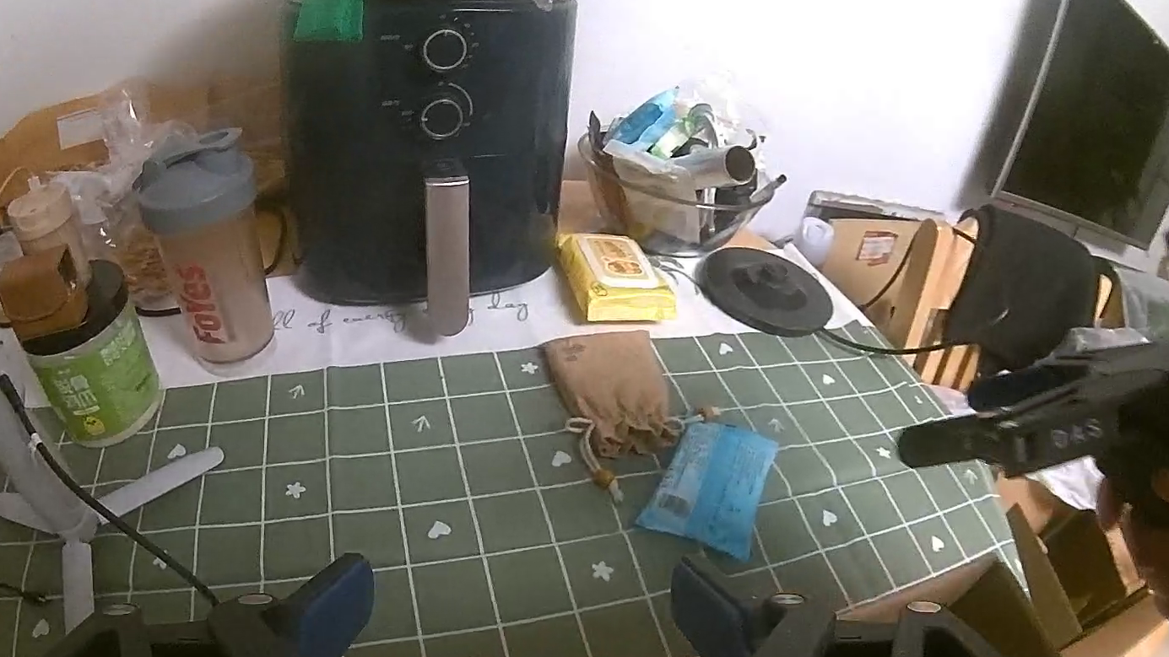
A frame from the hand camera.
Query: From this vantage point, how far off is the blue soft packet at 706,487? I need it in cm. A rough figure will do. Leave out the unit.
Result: 43
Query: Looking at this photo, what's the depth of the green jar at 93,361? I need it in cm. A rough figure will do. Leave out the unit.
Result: 37
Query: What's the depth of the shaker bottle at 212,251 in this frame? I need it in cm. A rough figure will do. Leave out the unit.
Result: 40
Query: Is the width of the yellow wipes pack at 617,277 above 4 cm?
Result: yes
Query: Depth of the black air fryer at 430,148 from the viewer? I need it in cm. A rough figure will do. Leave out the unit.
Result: 44
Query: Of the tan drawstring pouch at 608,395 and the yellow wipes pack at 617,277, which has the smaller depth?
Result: tan drawstring pouch
